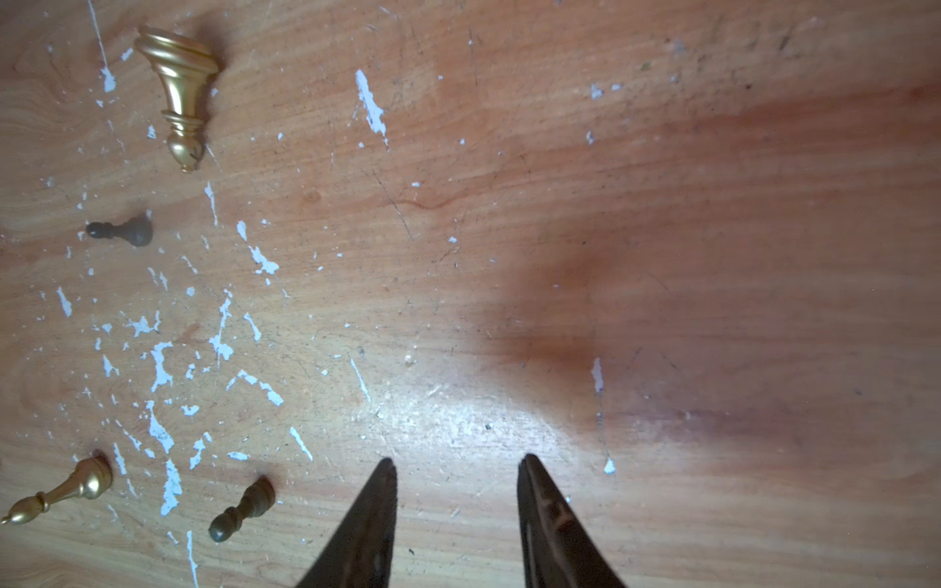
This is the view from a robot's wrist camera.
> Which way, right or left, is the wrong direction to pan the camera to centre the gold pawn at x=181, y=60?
right
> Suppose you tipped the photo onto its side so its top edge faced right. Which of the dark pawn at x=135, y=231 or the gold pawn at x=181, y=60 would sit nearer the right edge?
the gold pawn
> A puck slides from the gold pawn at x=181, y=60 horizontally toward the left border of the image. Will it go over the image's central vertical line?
no
